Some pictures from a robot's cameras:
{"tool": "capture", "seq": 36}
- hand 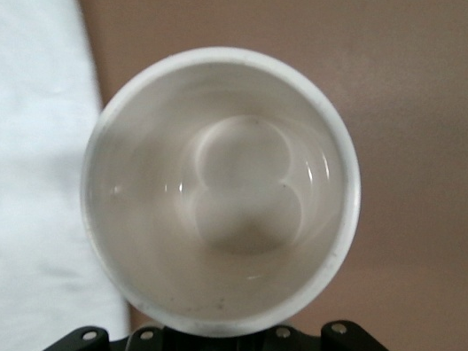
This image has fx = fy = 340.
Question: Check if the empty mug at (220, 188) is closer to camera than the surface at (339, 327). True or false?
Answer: false

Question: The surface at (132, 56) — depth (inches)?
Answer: 10.7 inches

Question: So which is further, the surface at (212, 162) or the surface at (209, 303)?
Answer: the surface at (212, 162)

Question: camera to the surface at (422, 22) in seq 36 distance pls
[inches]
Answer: 10.2 inches

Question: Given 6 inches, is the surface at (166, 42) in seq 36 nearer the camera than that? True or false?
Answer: false

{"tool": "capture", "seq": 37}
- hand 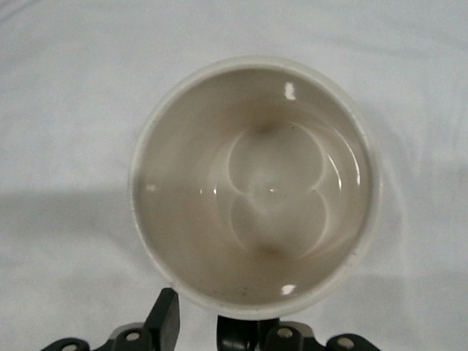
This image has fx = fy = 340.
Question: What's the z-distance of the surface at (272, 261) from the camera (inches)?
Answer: 7.2 inches

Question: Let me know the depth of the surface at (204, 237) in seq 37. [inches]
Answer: 6.8 inches

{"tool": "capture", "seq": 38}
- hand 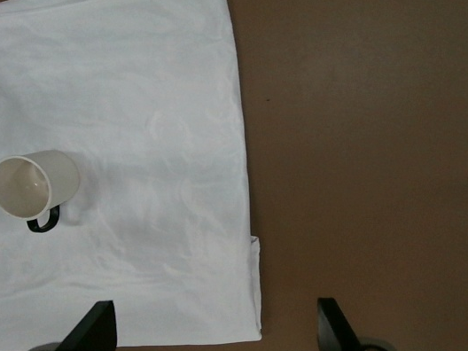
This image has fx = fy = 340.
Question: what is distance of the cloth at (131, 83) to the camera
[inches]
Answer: 21.5 inches

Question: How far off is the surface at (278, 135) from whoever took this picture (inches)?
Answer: 21.8 inches

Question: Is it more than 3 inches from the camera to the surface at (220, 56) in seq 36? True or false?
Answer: true

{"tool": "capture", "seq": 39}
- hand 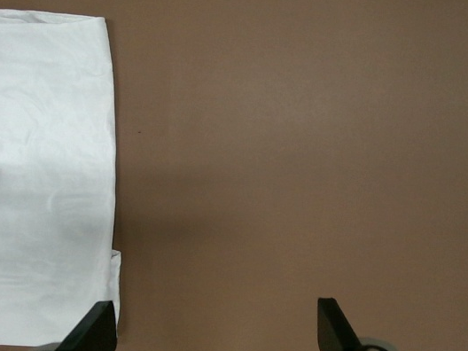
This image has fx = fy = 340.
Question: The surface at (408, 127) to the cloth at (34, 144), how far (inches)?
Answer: 26.7 inches

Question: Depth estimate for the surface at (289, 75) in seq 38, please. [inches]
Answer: 21.1 inches

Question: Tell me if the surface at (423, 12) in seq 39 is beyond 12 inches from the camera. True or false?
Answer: true

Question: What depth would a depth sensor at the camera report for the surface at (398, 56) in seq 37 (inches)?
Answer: 7.8 inches

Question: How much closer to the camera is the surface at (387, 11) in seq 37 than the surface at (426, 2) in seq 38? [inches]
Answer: 12.0 inches

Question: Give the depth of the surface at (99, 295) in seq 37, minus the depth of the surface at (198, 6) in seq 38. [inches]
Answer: -11.1 inches

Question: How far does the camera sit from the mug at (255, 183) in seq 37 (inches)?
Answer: 7.5 inches

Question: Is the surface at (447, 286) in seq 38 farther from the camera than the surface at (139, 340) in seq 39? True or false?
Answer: false

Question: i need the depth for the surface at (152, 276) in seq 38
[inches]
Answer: 23.3 inches

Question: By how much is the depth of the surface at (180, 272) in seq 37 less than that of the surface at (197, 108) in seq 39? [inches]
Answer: 18.5 inches

